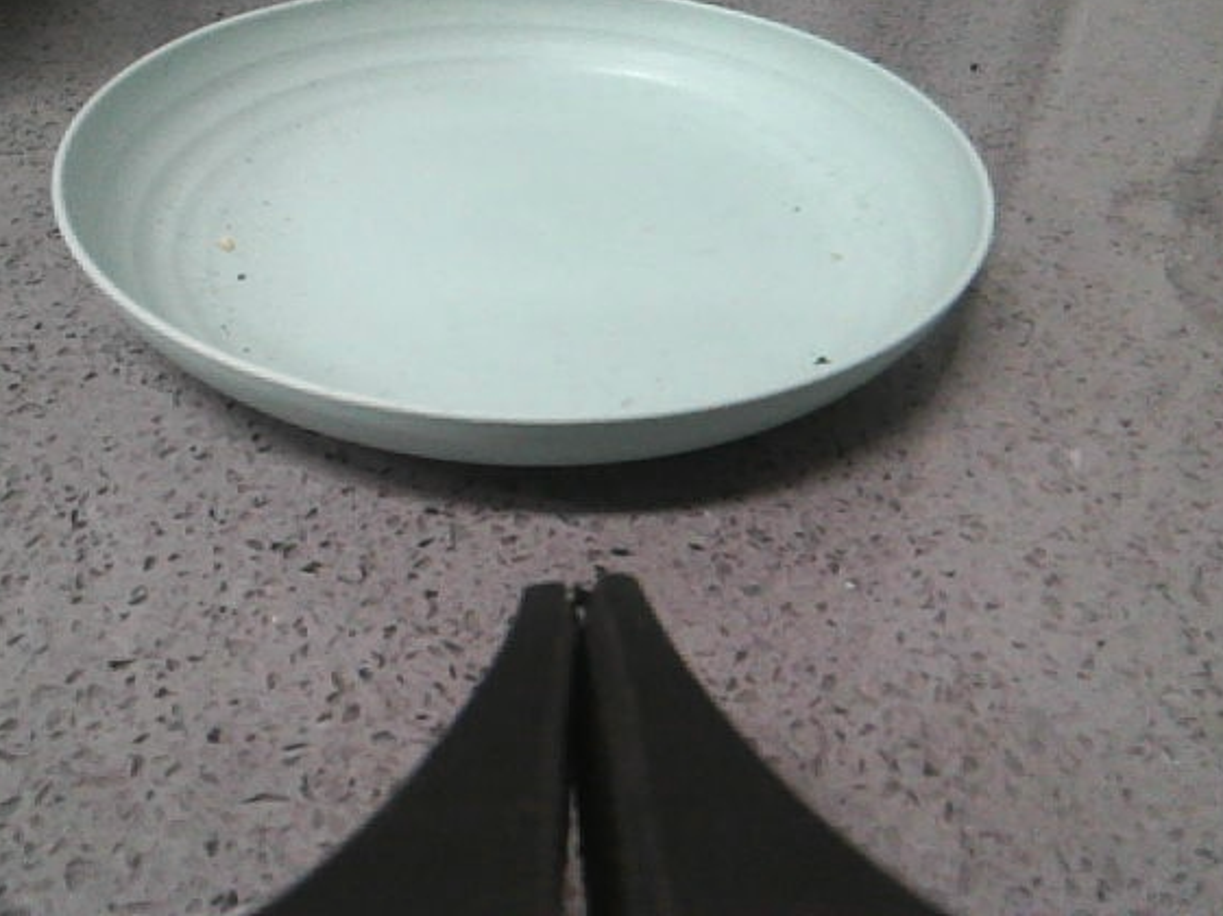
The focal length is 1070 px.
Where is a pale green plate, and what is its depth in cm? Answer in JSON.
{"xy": [526, 223], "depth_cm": 25.9}
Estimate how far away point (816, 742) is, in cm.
15.5
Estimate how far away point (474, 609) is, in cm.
17.0
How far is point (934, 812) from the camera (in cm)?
14.8
